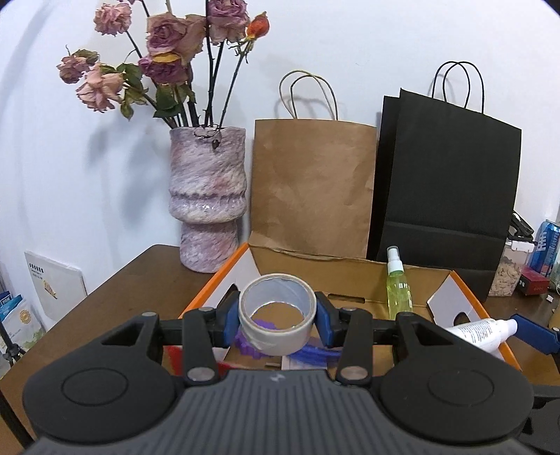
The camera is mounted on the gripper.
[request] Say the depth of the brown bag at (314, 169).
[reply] Around 40.4 cm.
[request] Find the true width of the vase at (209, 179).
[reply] Around 12.4 cm.
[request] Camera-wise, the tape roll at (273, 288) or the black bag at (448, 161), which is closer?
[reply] The tape roll.
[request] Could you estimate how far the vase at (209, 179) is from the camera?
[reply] Around 36.8 cm.
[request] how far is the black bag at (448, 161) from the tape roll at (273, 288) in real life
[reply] Around 34.4 cm.
